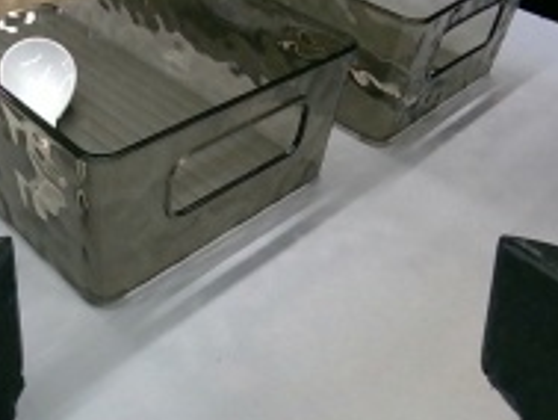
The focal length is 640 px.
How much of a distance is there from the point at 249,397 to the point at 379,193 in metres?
0.15

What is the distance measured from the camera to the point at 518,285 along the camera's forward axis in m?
0.10

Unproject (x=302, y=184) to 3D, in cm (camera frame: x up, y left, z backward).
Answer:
(1.3, -1.1, -33.5)

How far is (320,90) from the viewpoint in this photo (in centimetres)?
29.3

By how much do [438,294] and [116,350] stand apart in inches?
5.71

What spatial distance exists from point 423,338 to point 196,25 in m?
0.21

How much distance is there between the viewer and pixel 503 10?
0.42 meters

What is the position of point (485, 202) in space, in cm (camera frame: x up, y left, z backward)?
(0.4, -10.8, -35.5)

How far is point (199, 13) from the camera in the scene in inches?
14.17

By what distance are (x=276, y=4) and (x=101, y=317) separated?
176 millimetres

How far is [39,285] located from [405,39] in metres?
0.22

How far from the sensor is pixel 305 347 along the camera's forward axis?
0.26 meters

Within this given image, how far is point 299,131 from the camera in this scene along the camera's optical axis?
30.3 centimetres

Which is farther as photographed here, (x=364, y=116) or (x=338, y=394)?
(x=364, y=116)

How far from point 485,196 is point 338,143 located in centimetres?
8.5

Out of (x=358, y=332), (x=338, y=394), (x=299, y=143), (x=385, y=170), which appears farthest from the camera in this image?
(x=385, y=170)

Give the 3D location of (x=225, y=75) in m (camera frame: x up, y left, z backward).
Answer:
(0.077, 0.031, -0.368)

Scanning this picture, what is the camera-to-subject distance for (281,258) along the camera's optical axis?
0.30 meters

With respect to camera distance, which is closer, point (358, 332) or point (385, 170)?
point (358, 332)

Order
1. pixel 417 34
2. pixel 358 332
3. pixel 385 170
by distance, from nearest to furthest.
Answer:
1. pixel 358 332
2. pixel 417 34
3. pixel 385 170

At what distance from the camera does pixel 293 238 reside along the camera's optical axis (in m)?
0.31

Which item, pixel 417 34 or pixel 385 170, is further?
pixel 385 170

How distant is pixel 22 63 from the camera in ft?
1.15
